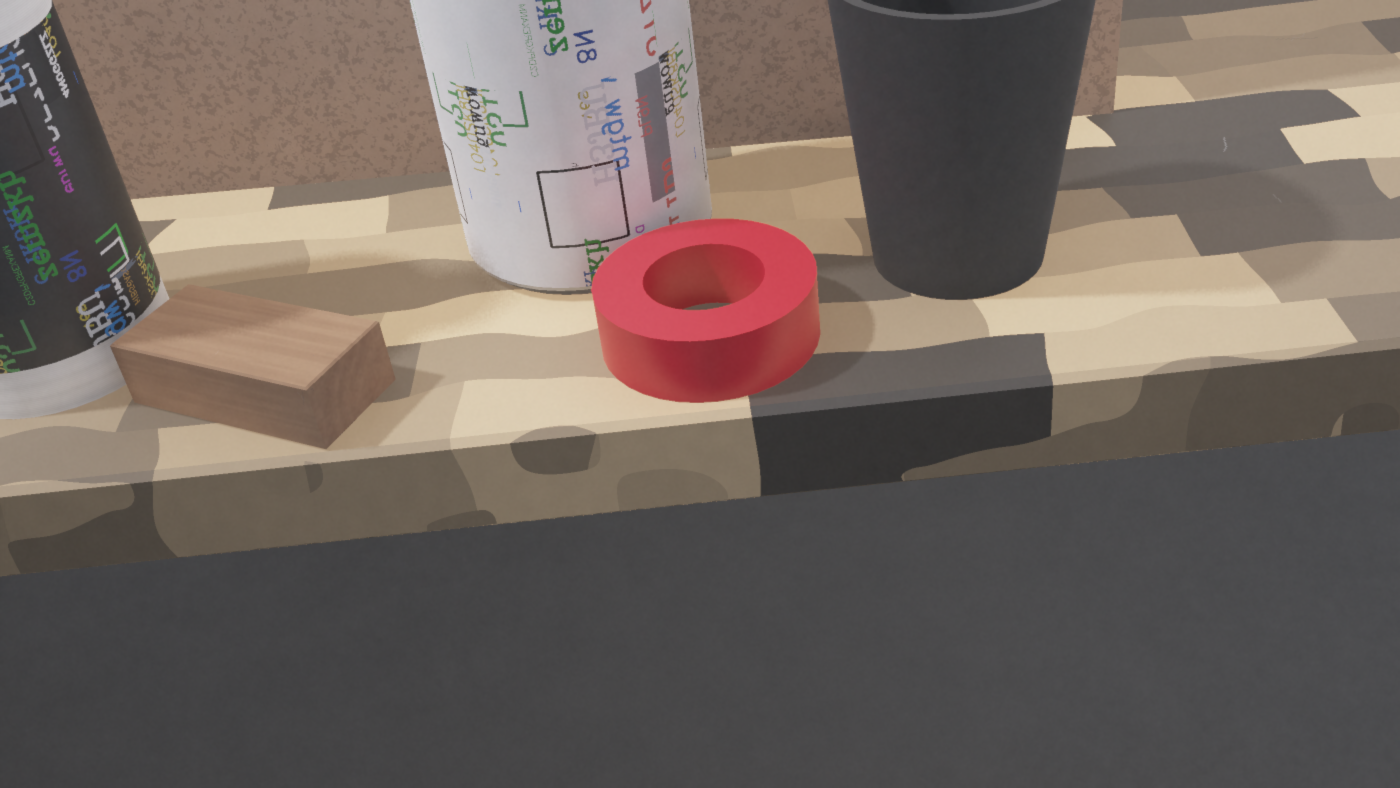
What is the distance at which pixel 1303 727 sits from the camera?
1020 millimetres

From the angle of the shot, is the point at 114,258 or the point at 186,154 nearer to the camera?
the point at 114,258

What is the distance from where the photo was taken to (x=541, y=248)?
385 millimetres

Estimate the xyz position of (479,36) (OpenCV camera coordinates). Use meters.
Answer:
(-0.055, -0.089, 0.350)

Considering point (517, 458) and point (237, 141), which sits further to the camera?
point (237, 141)

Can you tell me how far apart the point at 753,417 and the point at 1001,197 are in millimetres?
84

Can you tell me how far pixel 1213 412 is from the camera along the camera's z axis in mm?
353

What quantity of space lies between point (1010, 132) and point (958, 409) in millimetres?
69

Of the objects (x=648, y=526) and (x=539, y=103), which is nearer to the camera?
(x=539, y=103)

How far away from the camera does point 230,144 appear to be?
0.462 metres

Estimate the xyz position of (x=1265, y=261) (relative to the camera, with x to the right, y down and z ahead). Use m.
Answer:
(0.152, -0.036, 0.376)

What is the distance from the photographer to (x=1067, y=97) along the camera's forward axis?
34.6 cm

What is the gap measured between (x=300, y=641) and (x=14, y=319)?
883mm

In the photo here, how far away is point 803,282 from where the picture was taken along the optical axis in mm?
356

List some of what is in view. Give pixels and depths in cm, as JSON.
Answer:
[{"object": "block", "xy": [256, 364], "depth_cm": 35.0}]

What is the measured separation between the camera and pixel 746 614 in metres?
1.167

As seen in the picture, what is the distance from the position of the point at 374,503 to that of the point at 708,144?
0.172 metres

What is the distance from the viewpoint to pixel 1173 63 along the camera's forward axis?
476 mm
